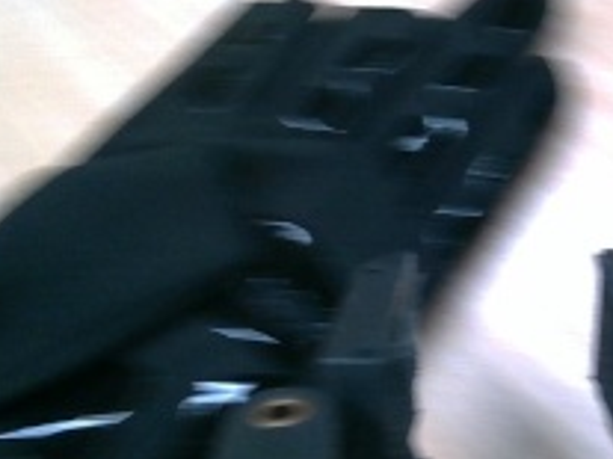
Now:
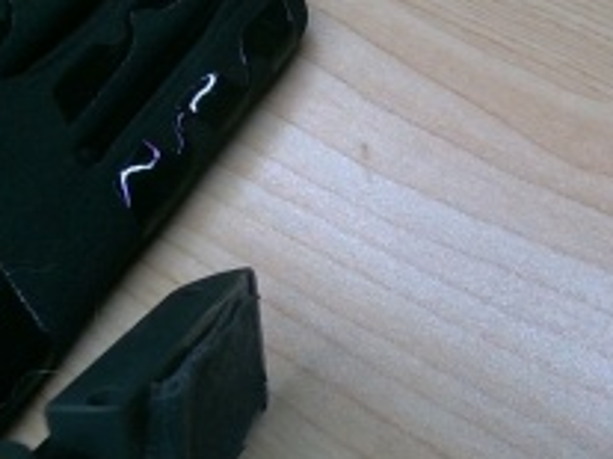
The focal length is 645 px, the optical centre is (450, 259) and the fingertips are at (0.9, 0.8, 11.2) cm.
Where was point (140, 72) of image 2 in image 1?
[441, 140]
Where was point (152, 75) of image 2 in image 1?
[448, 143]
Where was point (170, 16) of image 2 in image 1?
[462, 92]
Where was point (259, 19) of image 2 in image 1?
[536, 103]
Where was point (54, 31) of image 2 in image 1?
[370, 99]
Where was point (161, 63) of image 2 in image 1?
[455, 134]
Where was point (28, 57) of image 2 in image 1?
[357, 123]
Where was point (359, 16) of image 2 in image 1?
out of view
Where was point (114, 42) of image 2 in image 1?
[421, 114]
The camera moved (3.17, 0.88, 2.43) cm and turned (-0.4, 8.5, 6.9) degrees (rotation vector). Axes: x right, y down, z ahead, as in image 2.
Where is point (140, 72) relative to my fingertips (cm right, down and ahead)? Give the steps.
Same point in image 1: (441, 140)
Lens distortion: small
Corrected for the turn = (441, 140) rotated by (0.4, -8.5, -6.9) degrees = (330, 141)
Parallax in x = 330 − 140 = 190 px
Pixels from centre = 330 − 450 = -120 px
Depth = (focal length × move right − pixels from centre × move ahead) / parallax = (645 × 3.17 − (-120) × 2.43) / 190 = (2044.65 − (-291.6)) / 190 = 2336.25 / 190 = 12.3 cm
Right of the camera = (x − centre x) × depth / focal length = (140 − 450) × 12.3 / 645 = -5.9 cm
Down from the camera = (y − centre y) × depth / focal length = (72 − 259) × 12.3 / 645 = -3.6 cm
From the fingertips = (right, down, depth) − fingertips = (-5.9, -3.6, 12.3) − (0.9, 0.8, 11.2) = (-6.8, -4.4, 1.1) cm
Is that point where the fingertips would close? no
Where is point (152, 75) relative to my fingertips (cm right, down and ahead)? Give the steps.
Same point in image 1: (448, 143)
Lens distortion: small
Corrected for the turn = (448, 143) rotated by (0.4, -8.5, -6.9) degrees = (337, 144)
Parallax in x = 337 − 152 = 185 px
Pixels from centre = 337 − 450 = -113 px
Depth = (focal length × move right − pixels from centre × move ahead) / parallax = (645 × 3.17 − (-113) × 2.43) / 185 = (2044.65 − (-274.59)) / 185 = 2319.24 / 185 = 12.5 cm
Right of the camera = (x − centre x) × depth / focal length = (152 − 450) × 12.5 / 645 = -5.8 cm
Down from the camera = (y − centre y) × depth / focal length = (75 − 259) × 12.5 / 645 = -3.6 cm
From the fingertips = (right, down, depth) − fingertips = (-5.8, -3.6, 12.5) − (0.9, 0.8, 11.2) = (-6.7, -4.4, 1.3) cm
Is that point where the fingertips would close? no
